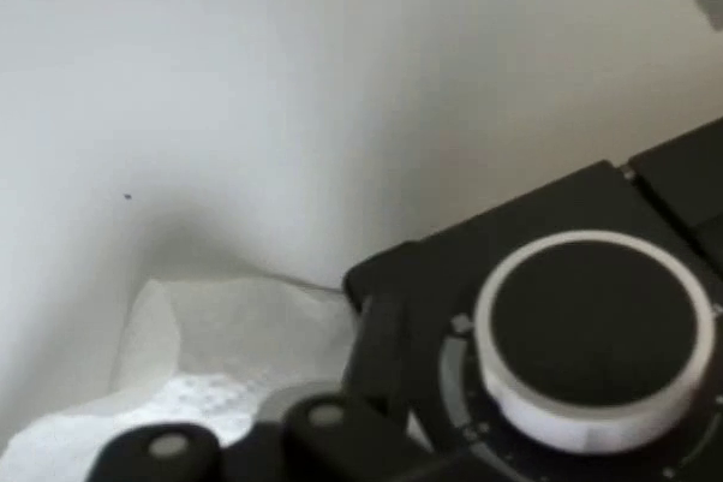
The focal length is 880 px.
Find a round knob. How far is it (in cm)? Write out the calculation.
Location: (592, 316)
Opposite edges: (476, 342), (712, 342)
Size in the image = 712 − 476 = 236 px
True size ≈ 4.2 cm
Distance from the camera = focal length × true size ÷ size in the image = 880 × 4.2 ÷ 236 = 15.7 cm
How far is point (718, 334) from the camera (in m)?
0.17
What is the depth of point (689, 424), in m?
0.16
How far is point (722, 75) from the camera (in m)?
0.25
